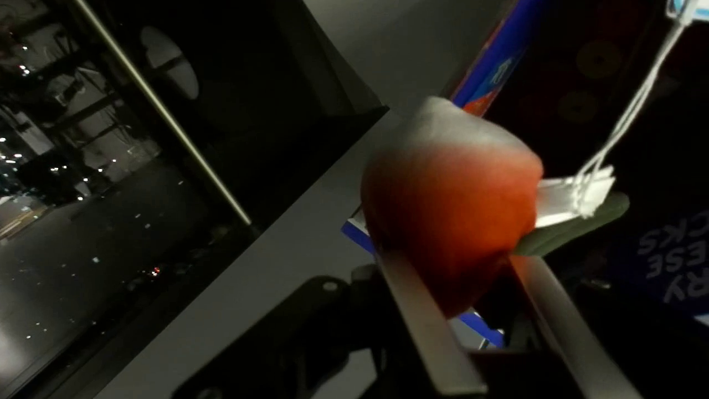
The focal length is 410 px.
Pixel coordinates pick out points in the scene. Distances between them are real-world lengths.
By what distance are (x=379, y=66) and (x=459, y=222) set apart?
1.462 ft

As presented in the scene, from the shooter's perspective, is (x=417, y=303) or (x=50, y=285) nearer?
(x=417, y=303)

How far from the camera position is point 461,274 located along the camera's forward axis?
0.133 m

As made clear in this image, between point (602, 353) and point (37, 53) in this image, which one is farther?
point (37, 53)

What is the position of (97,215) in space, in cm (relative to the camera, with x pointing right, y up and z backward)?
(-132.3, -7.0, -208.2)

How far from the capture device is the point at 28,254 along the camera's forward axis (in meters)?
1.931

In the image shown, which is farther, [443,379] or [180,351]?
[180,351]

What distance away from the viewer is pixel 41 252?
1.963 metres

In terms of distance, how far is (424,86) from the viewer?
51.5 cm

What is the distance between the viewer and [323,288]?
0.116 metres

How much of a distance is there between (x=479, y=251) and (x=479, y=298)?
0.019 metres

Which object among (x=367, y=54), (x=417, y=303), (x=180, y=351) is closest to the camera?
(x=417, y=303)

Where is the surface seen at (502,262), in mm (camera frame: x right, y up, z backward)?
(49, -20, -134)

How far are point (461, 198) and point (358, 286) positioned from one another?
0.142 feet

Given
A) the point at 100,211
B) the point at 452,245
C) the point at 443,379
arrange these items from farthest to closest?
the point at 100,211
the point at 452,245
the point at 443,379

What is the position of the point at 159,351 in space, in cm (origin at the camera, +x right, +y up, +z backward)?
(-34.3, -26.1, -71.2)

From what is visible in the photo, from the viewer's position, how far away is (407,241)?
0.446ft

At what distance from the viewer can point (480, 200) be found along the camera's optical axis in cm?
12.9

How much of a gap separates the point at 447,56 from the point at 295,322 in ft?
1.425

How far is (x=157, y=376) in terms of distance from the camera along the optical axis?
69.4 centimetres

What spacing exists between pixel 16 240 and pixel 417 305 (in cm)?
241.1

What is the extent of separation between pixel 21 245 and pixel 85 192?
357 mm

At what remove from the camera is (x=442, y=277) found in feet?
0.437
